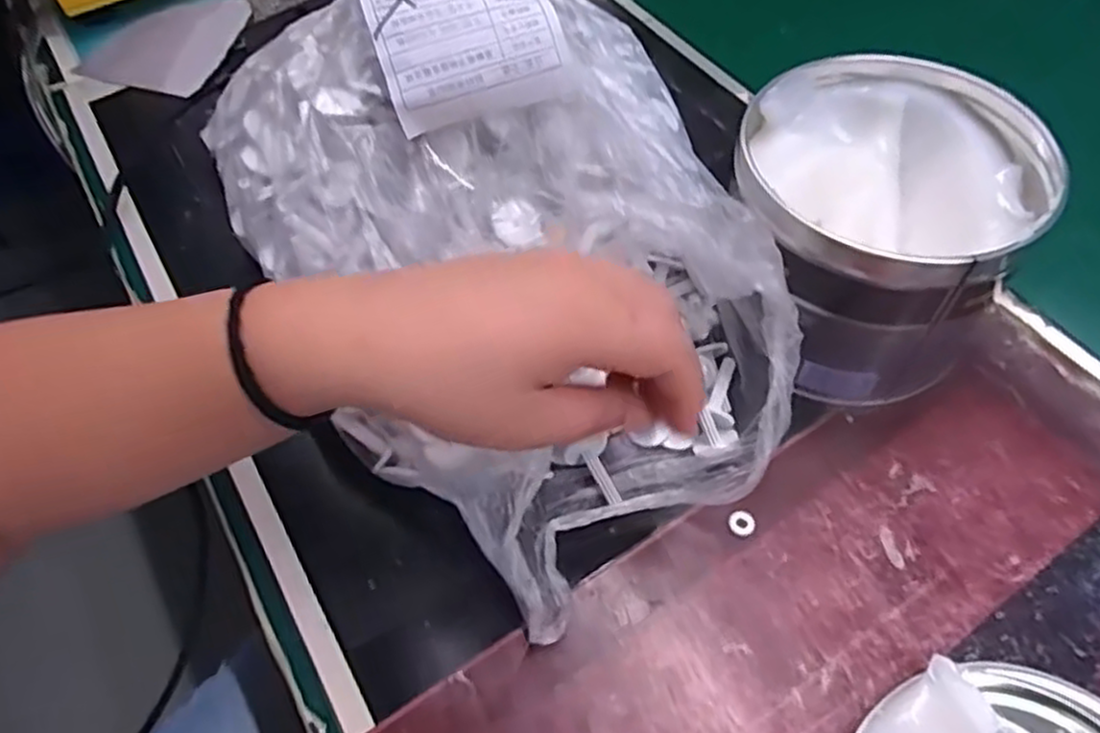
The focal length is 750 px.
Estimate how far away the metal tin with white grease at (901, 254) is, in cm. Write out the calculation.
Opposite edges: (879, 53), (879, 408)
True span ≈ 16.4 cm
Span in the image = 408 - 53 = 355 px
Distance = focal length * true span / span in the image = 750 * 16.4 / 355 = 34.6 cm
